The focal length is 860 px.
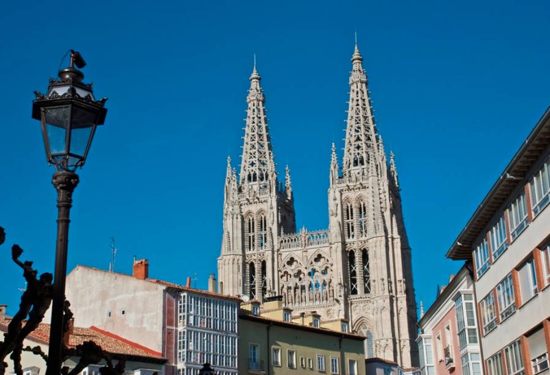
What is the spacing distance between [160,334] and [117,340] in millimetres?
2382

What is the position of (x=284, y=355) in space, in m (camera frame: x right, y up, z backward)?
(0.58, -10.22, -51.97)

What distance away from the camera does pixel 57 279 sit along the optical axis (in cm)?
873

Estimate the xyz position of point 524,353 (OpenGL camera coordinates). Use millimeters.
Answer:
(7690, -5123, -26344)

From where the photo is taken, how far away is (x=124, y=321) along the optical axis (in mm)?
47906

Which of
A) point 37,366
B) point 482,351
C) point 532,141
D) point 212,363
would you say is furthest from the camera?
point 212,363

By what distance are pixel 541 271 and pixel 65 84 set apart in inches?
727

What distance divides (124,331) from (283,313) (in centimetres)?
1552

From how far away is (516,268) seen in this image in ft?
88.0

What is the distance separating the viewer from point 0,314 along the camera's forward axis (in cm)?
4503

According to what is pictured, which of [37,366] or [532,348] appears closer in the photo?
[532,348]

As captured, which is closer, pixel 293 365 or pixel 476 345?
pixel 476 345

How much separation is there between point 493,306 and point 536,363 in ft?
14.2

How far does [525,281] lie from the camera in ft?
86.0

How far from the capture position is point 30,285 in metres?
10.1

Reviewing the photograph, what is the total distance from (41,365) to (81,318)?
37.5ft

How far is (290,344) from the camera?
5238cm

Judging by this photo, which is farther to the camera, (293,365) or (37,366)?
(293,365)

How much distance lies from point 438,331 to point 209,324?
48.0 feet

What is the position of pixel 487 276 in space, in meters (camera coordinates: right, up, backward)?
(7.58, -3.17, -30.45)

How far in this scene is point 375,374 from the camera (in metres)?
62.9

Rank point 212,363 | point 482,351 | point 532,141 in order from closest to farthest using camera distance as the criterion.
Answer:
point 532,141, point 482,351, point 212,363

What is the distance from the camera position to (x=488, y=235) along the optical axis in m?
30.6
